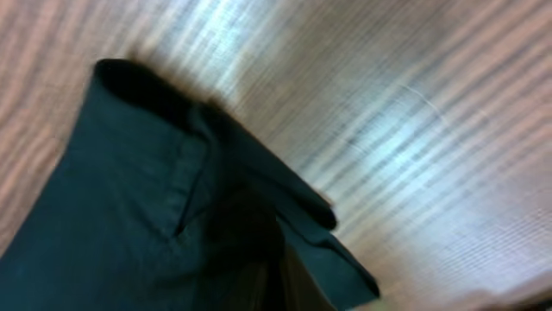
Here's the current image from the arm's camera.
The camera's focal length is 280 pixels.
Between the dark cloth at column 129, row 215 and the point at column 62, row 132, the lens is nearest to the point at column 62, row 132.
